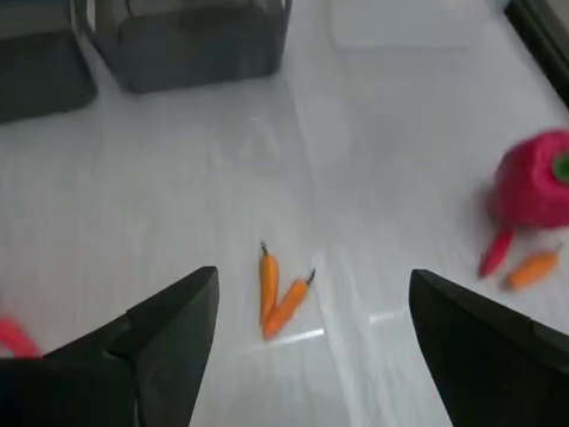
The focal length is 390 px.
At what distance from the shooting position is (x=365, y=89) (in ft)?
1.37

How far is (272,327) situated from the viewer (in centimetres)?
29.9

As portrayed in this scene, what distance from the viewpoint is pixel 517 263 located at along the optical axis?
0.34 metres

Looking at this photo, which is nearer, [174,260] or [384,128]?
[174,260]

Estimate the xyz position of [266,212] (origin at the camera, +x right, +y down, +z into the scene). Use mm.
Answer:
(-17, 0, 352)

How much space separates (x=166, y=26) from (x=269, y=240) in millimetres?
211

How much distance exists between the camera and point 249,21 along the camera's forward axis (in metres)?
0.35

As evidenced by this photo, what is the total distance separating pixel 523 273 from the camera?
32.2 cm

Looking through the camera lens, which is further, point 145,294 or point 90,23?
point 90,23

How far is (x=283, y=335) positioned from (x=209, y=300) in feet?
0.74

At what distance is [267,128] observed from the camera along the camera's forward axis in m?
0.39

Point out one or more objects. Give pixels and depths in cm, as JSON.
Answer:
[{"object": "stemmed pepper", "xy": [552, 178], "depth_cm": 29.5}, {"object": "chilies", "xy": [287, 308], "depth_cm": 30.5}]

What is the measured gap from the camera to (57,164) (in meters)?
0.37

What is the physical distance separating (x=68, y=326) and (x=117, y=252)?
0.07 metres

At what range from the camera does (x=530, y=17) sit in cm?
45.4

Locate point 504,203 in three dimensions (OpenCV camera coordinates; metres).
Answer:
(0.185, -0.008, 0.323)

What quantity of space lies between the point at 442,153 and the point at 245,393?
11.32 inches

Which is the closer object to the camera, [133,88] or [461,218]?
[461,218]
